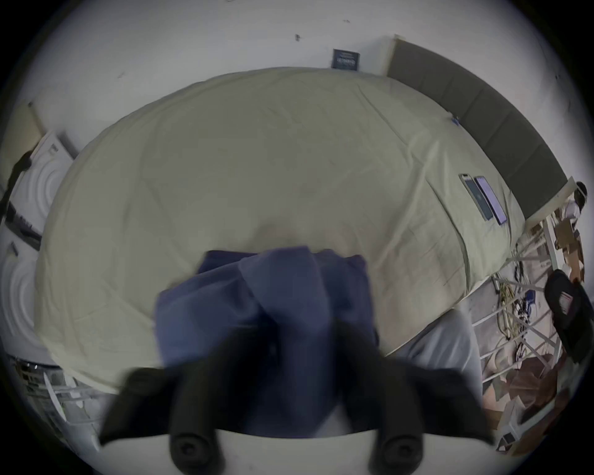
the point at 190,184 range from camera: 23.7 centimeters
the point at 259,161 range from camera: 25.5 centimeters
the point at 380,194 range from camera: 23.5 centimeters
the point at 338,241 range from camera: 20.6 centimeters
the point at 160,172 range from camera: 25.2 centimeters
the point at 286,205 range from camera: 22.3 centimeters
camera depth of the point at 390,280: 18.8 centimeters
